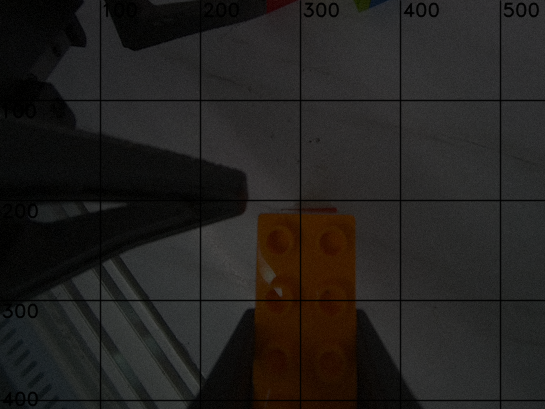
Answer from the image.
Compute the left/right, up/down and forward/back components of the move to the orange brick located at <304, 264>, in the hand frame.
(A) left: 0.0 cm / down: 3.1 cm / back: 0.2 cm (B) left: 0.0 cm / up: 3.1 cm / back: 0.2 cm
(B) left: 0.0 cm / up: 3.1 cm / back: 0.2 cm
